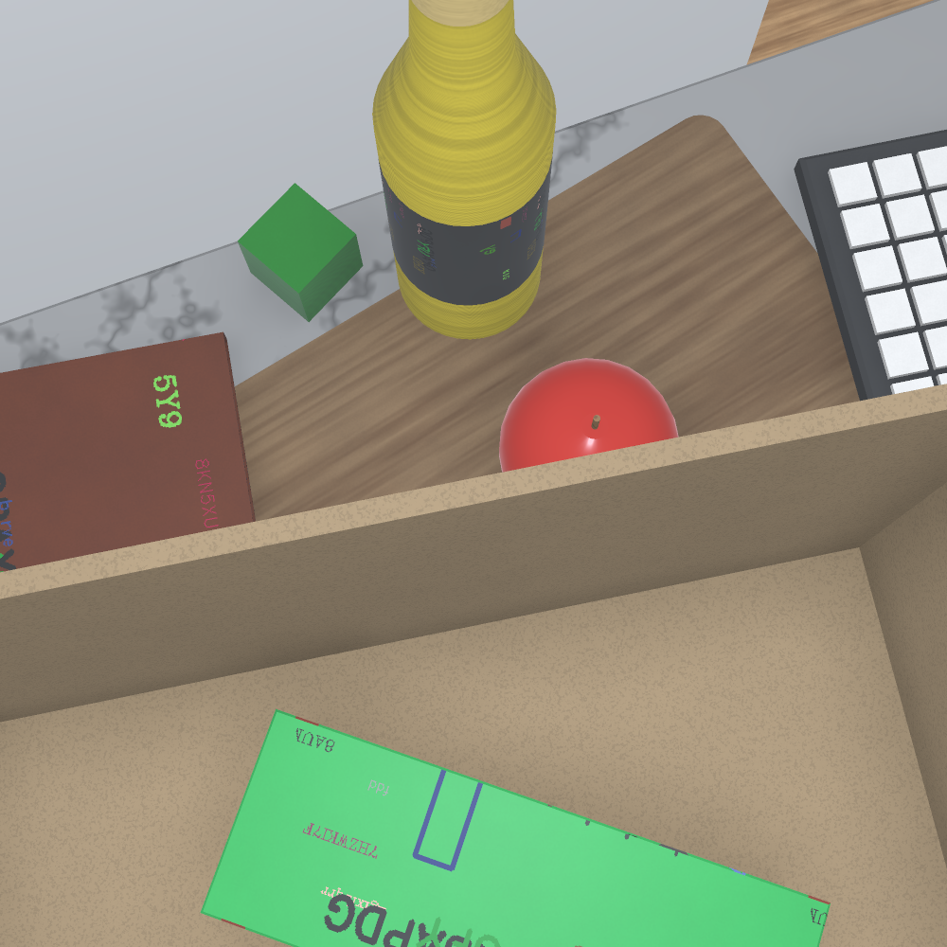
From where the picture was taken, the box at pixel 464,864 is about 0.468m away.
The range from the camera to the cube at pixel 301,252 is 0.567m.
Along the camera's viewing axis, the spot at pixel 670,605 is 0.562m out.
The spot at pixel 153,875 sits 0.539m from the camera.
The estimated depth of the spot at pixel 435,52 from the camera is 0.405m.
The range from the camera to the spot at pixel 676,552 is 0.487m.
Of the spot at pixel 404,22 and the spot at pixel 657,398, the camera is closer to the spot at pixel 657,398.
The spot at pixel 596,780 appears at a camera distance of 0.546m.
